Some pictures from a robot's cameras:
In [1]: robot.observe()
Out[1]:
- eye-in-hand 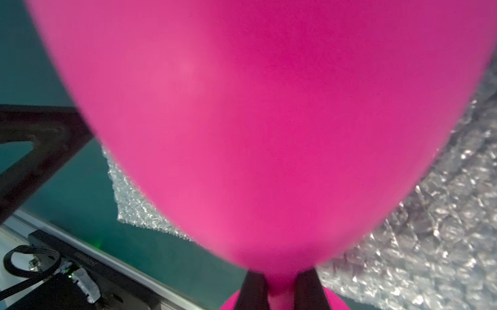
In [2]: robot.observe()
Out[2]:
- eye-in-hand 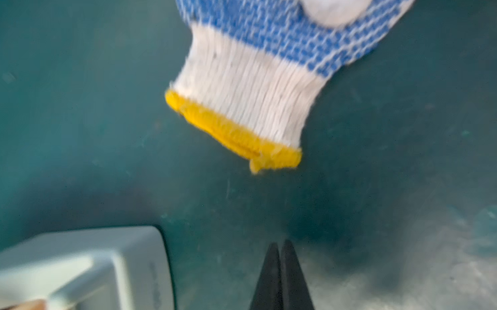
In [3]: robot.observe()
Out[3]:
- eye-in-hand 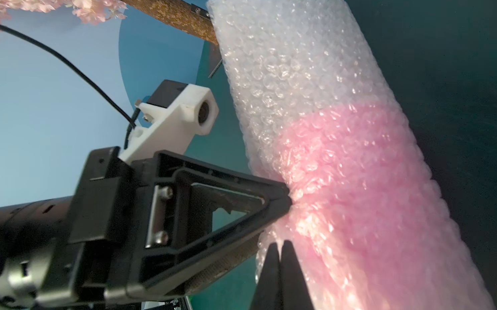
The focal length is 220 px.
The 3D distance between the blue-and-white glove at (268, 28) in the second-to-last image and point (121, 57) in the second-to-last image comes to 98 millimetres.
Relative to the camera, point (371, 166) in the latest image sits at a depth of 109 millimetres.
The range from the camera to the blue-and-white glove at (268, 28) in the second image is 93 millimetres.
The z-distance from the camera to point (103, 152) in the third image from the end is 190 millimetres.
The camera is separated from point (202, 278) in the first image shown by 188 millimetres.
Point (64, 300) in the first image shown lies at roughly 243 millimetres from the camera.
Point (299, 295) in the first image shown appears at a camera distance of 71 millimetres.
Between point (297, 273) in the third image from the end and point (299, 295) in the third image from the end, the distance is 8 millimetres.
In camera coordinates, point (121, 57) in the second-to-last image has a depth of 143 millimetres.
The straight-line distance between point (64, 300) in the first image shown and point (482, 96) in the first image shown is 338 millimetres.
